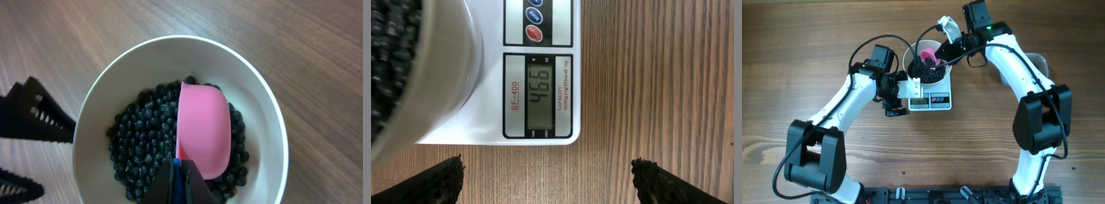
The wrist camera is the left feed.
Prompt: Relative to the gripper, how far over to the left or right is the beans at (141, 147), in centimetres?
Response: left by 3.7

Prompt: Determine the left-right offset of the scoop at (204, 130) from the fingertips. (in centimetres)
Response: right by 1.7

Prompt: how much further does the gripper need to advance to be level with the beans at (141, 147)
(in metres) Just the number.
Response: 0.069

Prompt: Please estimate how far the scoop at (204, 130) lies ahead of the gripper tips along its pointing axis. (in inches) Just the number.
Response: 1.3

